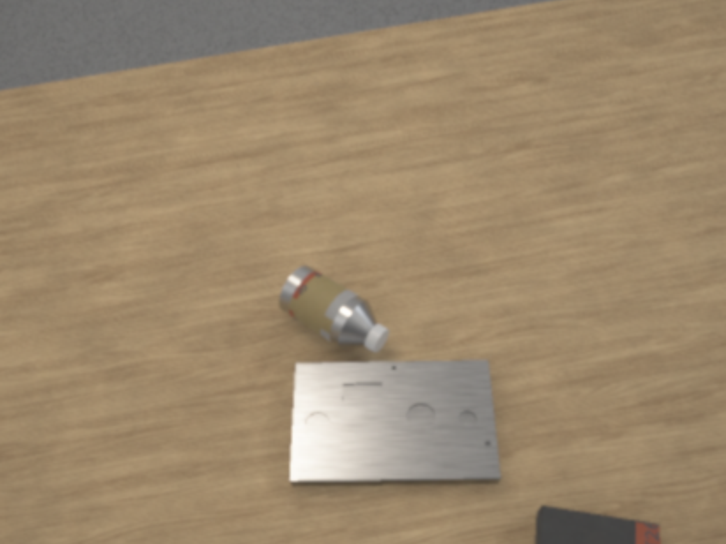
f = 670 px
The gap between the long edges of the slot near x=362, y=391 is 2.0 cm.
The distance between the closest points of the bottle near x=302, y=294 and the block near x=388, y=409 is 1.1 cm.
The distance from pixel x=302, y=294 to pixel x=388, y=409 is 16.2 cm.
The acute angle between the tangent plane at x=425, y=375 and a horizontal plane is 0°.
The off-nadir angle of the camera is 34°.
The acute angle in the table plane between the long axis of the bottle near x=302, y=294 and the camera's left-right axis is 36°.
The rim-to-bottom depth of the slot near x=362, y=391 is 0.5 cm.
